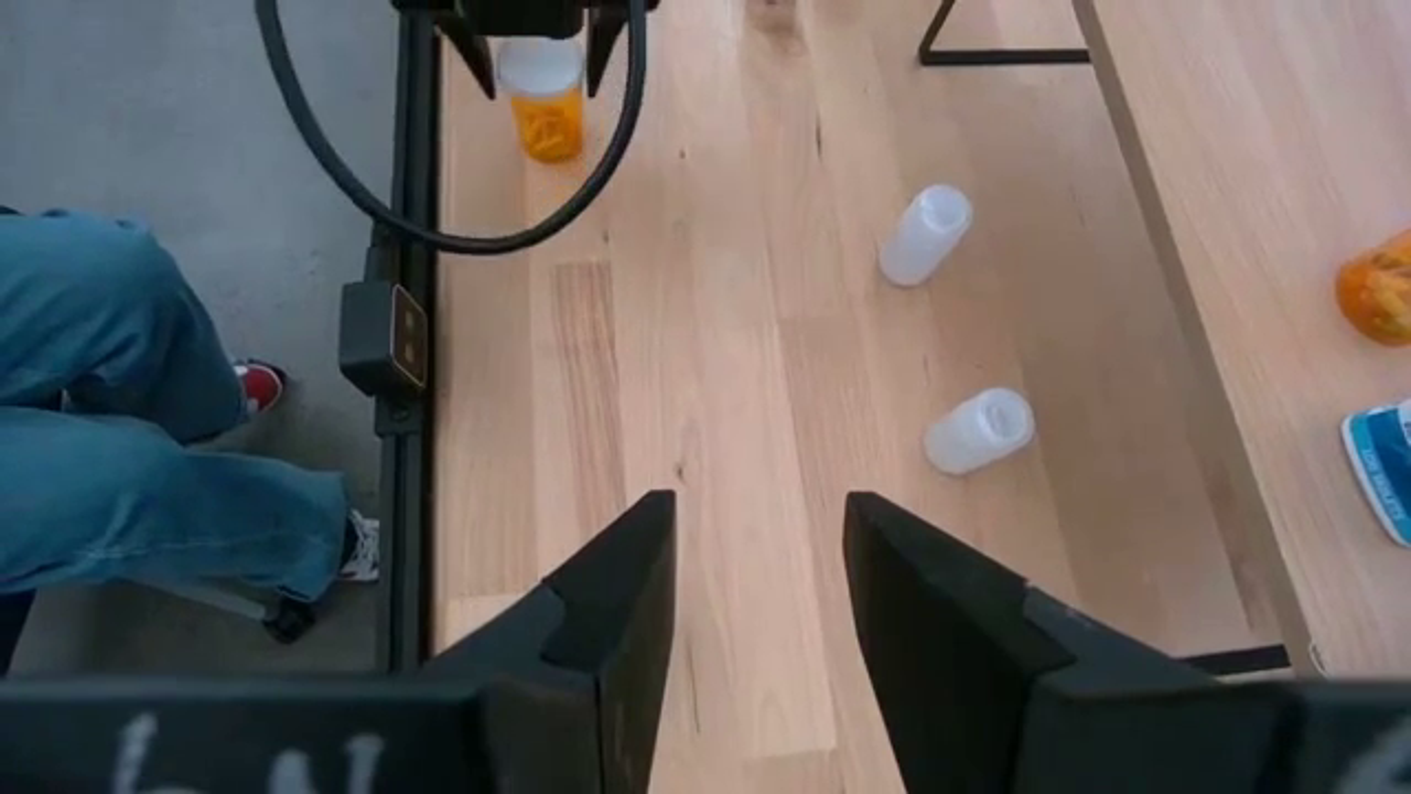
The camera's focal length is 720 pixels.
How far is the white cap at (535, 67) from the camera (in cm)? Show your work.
Actual size ~ 4.3 cm
Edge pixels: (499, 67), (583, 67)
Size in pixels = 583 - 499 = 84 px
Depth = focal length * actual size / size in pixels = 720 * 4.3 / 84 = 36.9 cm
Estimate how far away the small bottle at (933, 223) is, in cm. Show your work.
Actual size ~ 6.4 cm
Edge pixels: (894, 283), (956, 190)
Size in pixels = sqrt((956 - 894)**2 + (283 - 190)**2) = 112 px
Depth = focal length * actual size / size in pixels = 720 * 6.4 / 112 = 41.1 cm
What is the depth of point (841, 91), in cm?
47.0
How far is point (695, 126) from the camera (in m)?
0.452
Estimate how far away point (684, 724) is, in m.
0.346
